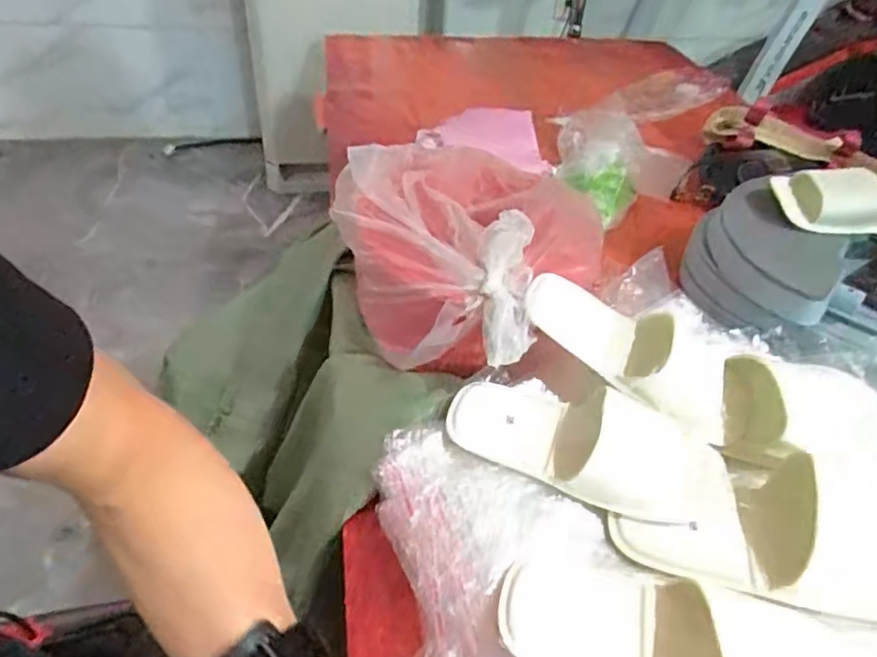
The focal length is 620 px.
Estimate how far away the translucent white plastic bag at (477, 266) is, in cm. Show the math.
Edges: (339, 233), (604, 233)
True span across the line of sight ≈ 29.9 cm
Apparent span = 604 − 339 = 265 px
Depth = focal length × true span / apparent span = 620 × 29.9 / 265 = 70.0 cm
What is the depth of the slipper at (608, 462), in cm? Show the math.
Edges: (458, 391), (735, 512)
True span across the line of sight ≈ 25.7 cm
Apparent span = √((735 − 458)² + (512 − 391)²) = 302 px
Depth = focal length × true span / apparent span = 620 × 25.7 / 302 = 52.8 cm
